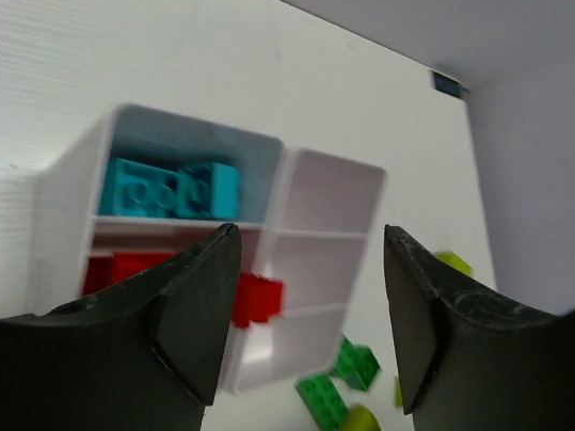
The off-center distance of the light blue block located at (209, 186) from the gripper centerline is 6 centimeters left.
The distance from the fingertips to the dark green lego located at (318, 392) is 29 centimeters.
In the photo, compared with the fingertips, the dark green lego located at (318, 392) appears lower.
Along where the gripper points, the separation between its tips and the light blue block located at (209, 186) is 8 centimeters.
